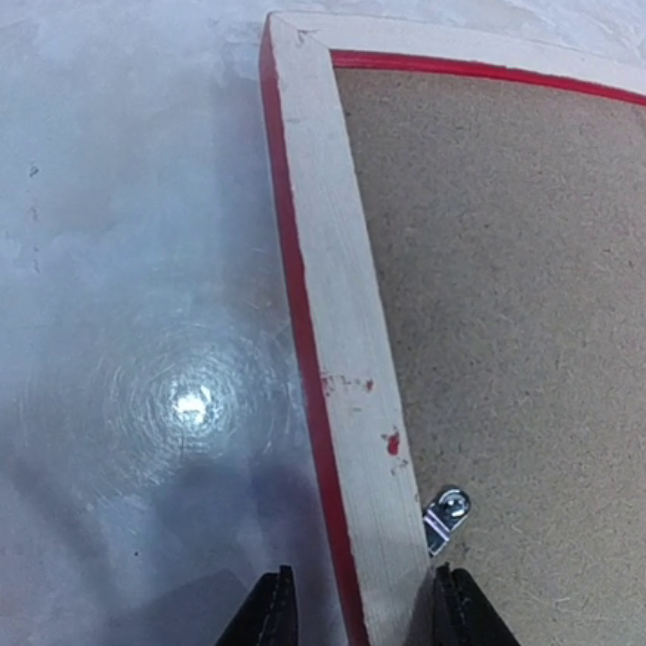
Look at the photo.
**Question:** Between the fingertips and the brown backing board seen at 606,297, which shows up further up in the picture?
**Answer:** the brown backing board seen at 606,297

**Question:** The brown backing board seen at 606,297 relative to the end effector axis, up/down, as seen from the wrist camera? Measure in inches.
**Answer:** up by 1.4 inches

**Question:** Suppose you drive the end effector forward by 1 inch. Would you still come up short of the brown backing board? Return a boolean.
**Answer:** true

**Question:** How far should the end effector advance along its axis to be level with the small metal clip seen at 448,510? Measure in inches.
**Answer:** 0.8 inches

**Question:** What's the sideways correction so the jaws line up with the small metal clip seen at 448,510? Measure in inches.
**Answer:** right by 0.8 inches

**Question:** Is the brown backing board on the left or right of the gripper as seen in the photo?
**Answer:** right

